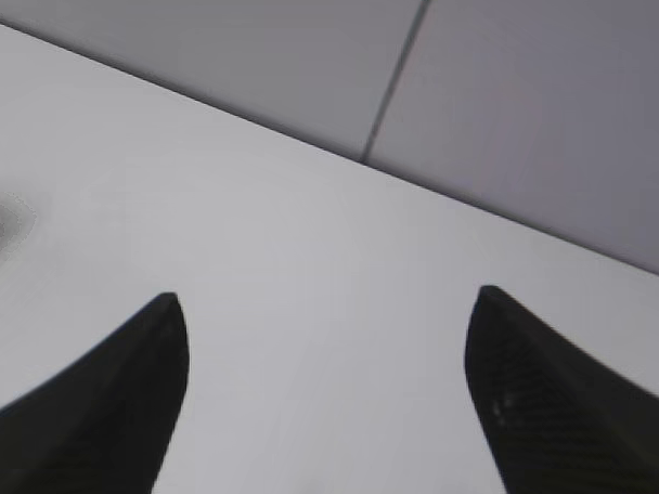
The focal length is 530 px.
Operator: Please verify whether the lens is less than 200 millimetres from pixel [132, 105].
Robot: nope
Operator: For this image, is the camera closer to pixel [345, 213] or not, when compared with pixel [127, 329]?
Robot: nope
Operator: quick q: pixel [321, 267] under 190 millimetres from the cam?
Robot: nope
